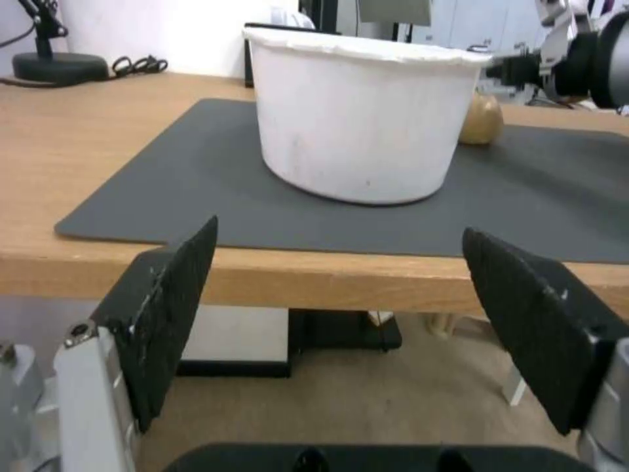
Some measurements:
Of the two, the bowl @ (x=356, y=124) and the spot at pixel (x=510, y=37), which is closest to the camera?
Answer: The bowl @ (x=356, y=124).
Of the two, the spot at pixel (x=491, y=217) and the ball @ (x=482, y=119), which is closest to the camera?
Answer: The spot at pixel (x=491, y=217).
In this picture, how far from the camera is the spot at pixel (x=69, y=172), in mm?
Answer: 298 mm.
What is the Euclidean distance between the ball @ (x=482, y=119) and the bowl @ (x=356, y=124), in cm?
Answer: 28.9 cm.
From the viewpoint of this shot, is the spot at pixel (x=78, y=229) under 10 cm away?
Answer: No.
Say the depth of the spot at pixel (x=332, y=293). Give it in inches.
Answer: 8.6 in.
